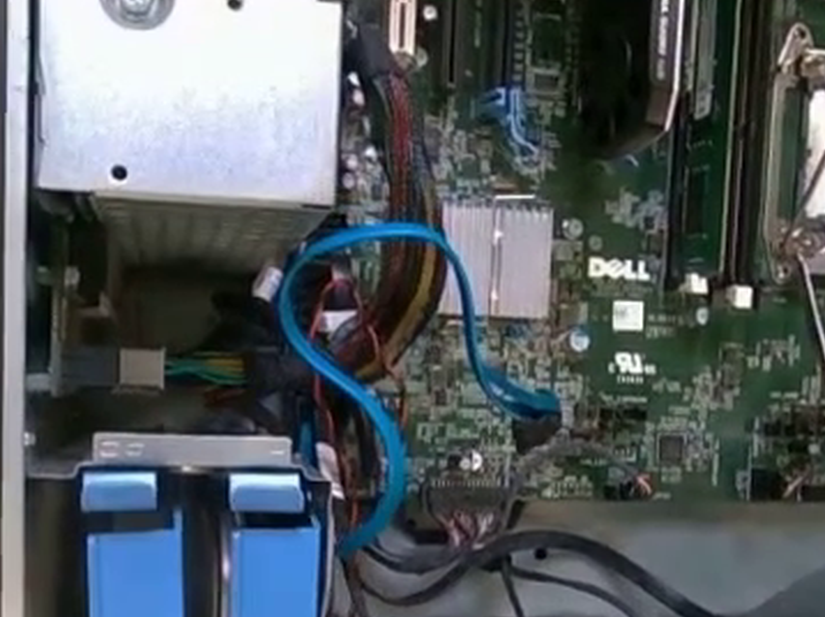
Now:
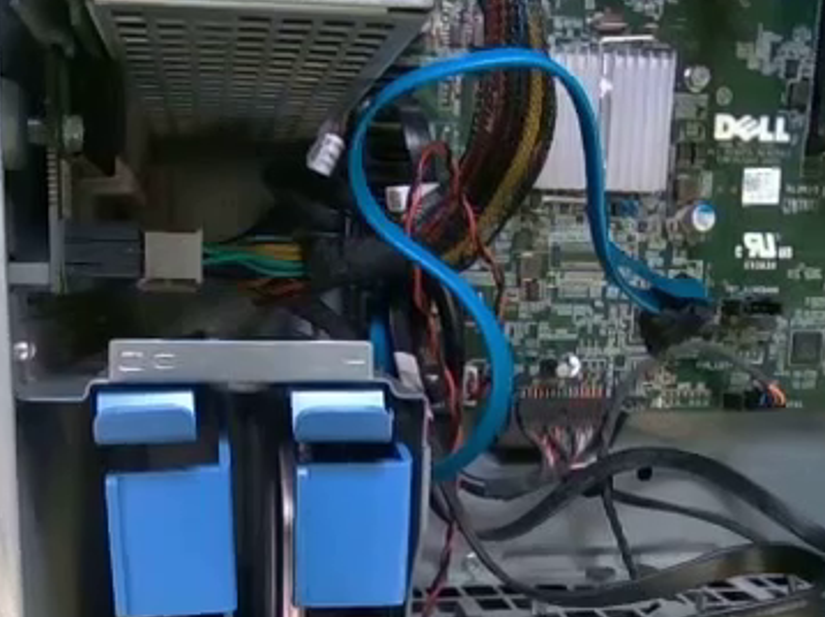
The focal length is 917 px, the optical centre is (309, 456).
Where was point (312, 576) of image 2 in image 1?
[243, 615]
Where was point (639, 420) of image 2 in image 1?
[534, 507]
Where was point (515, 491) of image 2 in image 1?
[426, 566]
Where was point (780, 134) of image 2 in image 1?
[641, 274]
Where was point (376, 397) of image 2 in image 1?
[293, 479]
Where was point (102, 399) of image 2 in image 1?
[87, 477]
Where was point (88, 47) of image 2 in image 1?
[84, 216]
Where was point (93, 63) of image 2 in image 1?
[86, 225]
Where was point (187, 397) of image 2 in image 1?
[151, 477]
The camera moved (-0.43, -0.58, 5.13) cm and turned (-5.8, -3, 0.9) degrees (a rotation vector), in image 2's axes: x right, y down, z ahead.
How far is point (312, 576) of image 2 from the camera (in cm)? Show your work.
Same point in image 1: (243, 615)
Lens distortion: small
Without the rotation = (243, 615) rotated by (5.8, 3, -0.9) degrees = (293, 521)
Shift in y = 521 − 576 = -55 px
Pixels from centre = 521 − 456 = 65 px
Depth = (focal length × move down − pixels from centre × move ahead) ÷ shift = (917 × (-0.58) − 65 × 5.13) ÷ (-55) = (-531.86 − 333.45) ÷ (-55) = -865.31 ÷ (-55) = 15.7 cm
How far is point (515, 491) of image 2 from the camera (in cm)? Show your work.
Same point in image 1: (426, 566)
Lens distortion: small
Without the rotation = (426, 566) rotated by (5.8, 3, -0.9) degrees = (475, 471)
Shift in x = 475 − 515 = -40 px
Pixels from centre = 475 − 309 = 166 px
Depth = (focal length × move right − pixels from centre × move ahead) ÷ shift = (917 × (-0.43) − 166 × 5.13) ÷ (-40) = (-394.31 − 851.58) ÷ (-40) = -1245.89 ÷ (-40) = 31.1 cm
